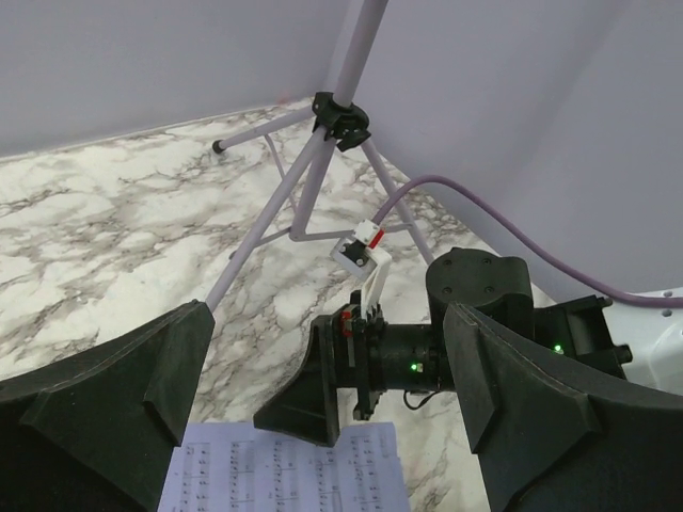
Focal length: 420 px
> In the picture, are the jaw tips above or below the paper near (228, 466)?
above
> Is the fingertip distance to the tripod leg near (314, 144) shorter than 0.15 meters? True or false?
false
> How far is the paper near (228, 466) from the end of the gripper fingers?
about 0.316 meters
